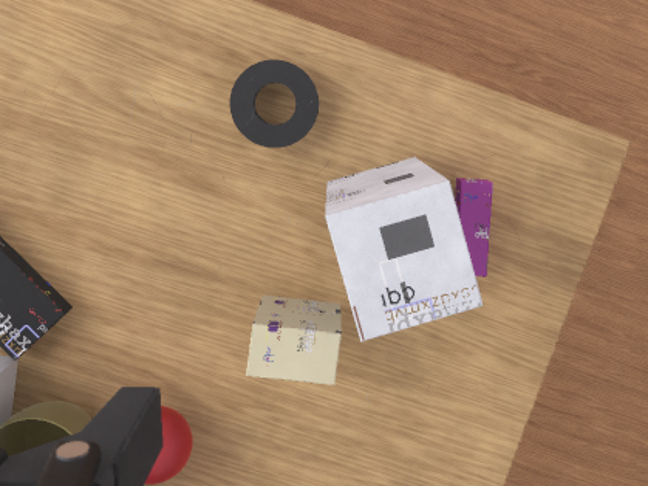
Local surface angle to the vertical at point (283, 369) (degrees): 90°
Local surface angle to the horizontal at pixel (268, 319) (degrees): 89°
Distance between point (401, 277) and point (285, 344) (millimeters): 155 mm
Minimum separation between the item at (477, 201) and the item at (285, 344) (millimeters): 92 mm
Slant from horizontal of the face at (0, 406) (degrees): 90°
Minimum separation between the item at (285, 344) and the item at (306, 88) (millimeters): 117 mm
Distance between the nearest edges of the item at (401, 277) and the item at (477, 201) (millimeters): 10 mm
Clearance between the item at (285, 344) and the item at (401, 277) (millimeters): 28 mm
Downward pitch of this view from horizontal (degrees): 81°
